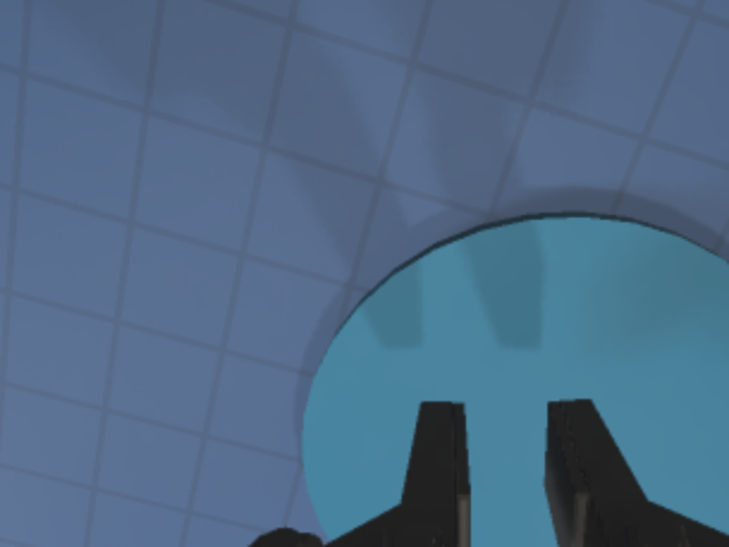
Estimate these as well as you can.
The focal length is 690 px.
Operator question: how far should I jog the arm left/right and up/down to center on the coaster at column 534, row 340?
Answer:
Right 0.6 cm; up 1.2 cm
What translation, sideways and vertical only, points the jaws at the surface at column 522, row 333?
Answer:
Right 0.4 cm; up 1.3 cm
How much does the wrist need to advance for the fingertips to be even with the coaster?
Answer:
1.6 cm
